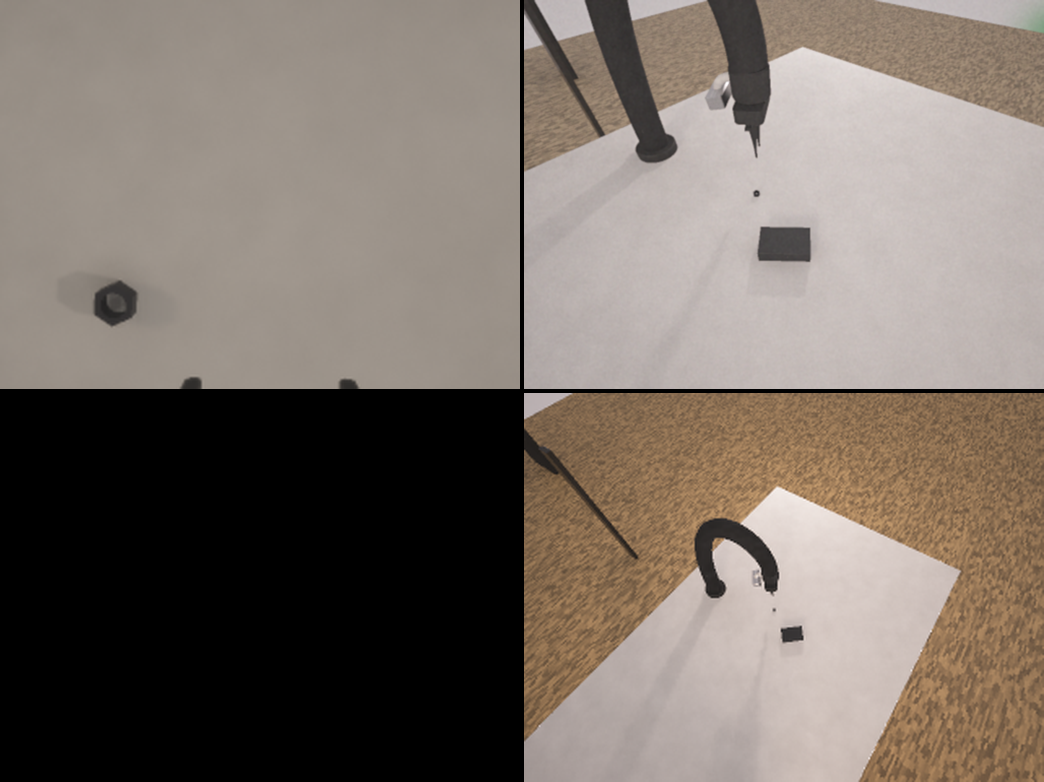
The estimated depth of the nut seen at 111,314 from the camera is 17 centimeters.
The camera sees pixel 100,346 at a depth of 18 centimeters.
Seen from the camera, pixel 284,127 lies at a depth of 17 centimeters.
